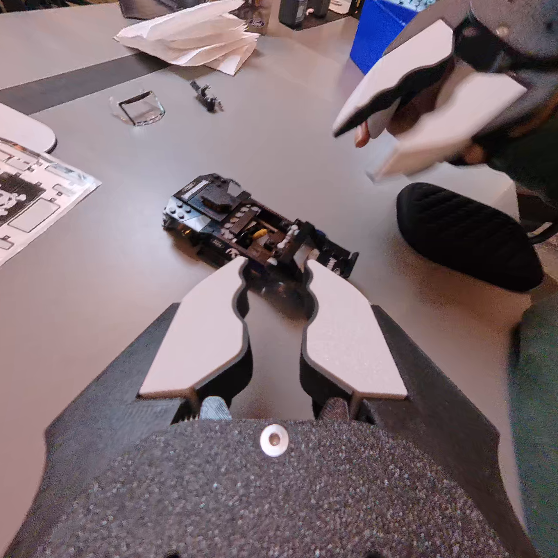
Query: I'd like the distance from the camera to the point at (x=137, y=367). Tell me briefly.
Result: 67mm from the camera.
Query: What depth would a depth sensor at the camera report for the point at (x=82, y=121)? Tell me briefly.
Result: The depth is 247mm.
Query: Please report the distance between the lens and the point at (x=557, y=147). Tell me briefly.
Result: 188mm.
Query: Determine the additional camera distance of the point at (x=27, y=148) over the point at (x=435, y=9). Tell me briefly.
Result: By about 48mm.
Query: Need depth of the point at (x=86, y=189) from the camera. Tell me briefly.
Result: Maybe 206mm.
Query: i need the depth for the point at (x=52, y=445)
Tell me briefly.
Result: The depth is 121mm.
